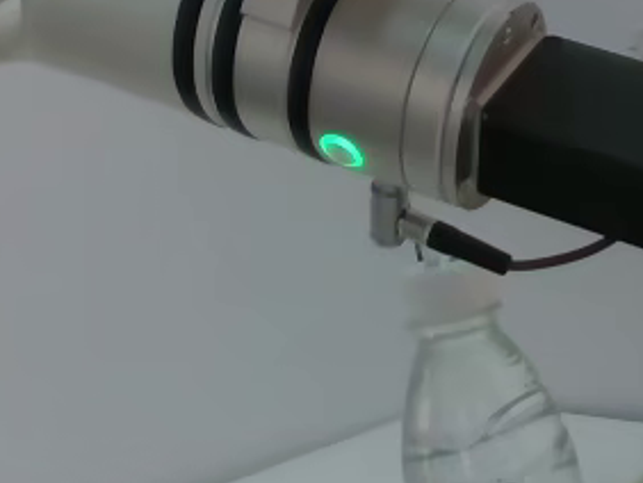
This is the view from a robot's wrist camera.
(1) Am I right that the surface at (536, 351) is closer to the camera than the surface at (477, 117), or not?
Solution: No
(2) Measure how far the surface at (418, 144) and the surface at (536, 351) are from each other. (Unit: cm)
Solution: About 62.2 cm apart.
(3) Depth of the surface at (418, 144) from the viewer, in cm?
Solution: About 37.5 cm from the camera.
(4) Tell me how far it is between the surface at (235, 331) and the surface at (477, 117). (Unit: cm)
Solution: Best guess: 65.2 cm.
(5) Give an estimate of the distance between the surface at (336, 108) and the surface at (169, 206). (Unit: cm)
Solution: 61.8 cm
(6) Camera-wise, the surface at (169, 206) or the surface at (336, 108), which is closer?
Solution: The surface at (336, 108).
